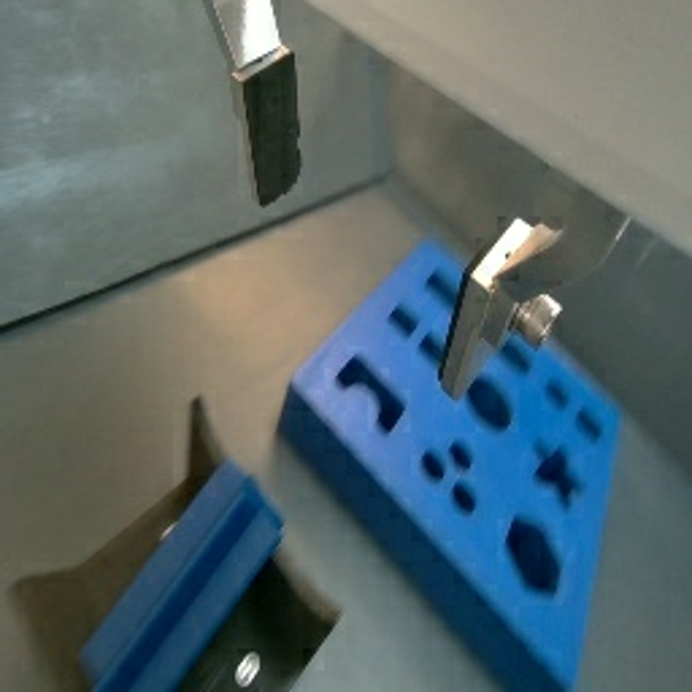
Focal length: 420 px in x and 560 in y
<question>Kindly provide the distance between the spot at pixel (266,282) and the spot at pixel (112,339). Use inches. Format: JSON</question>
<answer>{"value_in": 5.7}</answer>
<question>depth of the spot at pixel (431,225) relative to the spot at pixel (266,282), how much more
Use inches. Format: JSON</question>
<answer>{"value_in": 6.0}</answer>
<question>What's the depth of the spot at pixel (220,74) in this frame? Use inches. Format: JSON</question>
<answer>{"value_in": 16.5}</answer>
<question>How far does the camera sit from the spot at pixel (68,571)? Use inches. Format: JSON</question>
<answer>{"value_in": 9.2}</answer>
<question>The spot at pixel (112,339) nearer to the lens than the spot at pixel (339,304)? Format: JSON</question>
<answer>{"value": true}</answer>
